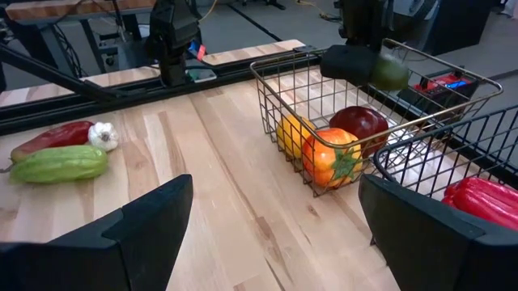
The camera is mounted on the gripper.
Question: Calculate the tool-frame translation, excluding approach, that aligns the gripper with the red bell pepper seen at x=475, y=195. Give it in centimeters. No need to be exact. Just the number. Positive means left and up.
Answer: (-22, -9)

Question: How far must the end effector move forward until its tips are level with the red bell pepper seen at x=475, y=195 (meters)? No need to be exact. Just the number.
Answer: 0.15

